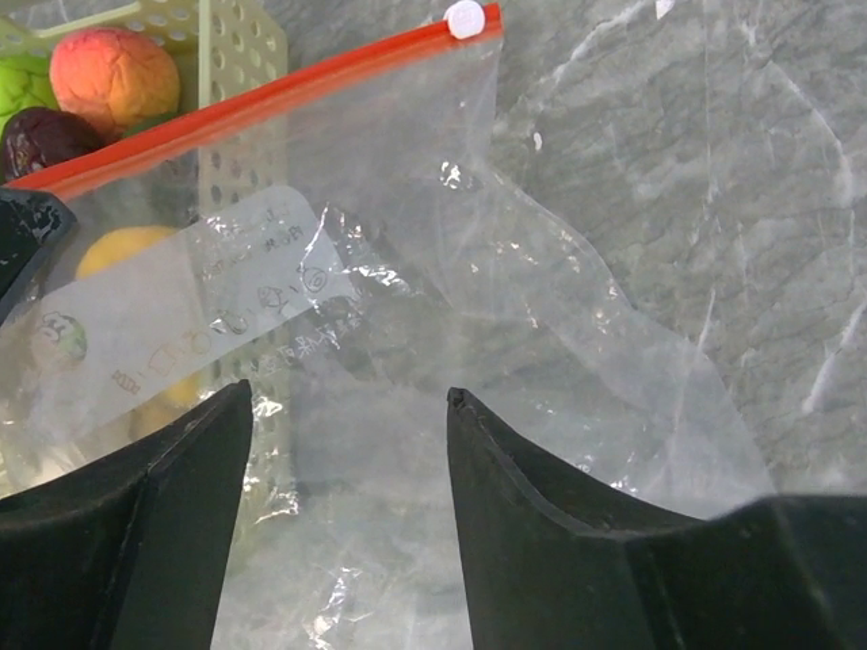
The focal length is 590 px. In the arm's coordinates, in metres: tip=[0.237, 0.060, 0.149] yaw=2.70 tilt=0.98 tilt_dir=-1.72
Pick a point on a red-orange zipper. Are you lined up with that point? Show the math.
Red-orange zipper: pixel (271, 100)
Going straight down, the gripper lands at: (476, 375)
Error right in the image ≈ -0.060 m
Error up in the image ≈ 0.110 m
Image right, in the arm's axes = (cos(yaw), sin(yaw)) = (cos(2.70), sin(2.70)) = (-0.904, 0.427)
Image up, in the arm's axes = (-sin(yaw), cos(yaw)) = (-0.427, -0.904)
Move = error right * image right + error up * image up = -0.060 * (-0.904, 0.427) + 0.110 * (-0.427, -0.904) = (0.007, -0.125) m
Target = tip + move = (0.237, 0.060) + (0.007, -0.125) = (0.244, -0.065) m
Distance to move = sqrt(0.007^2 + (-0.125)^2) = 0.125 m
Lined up (within 0.02 m)? 0.125 >= 0.02, so no
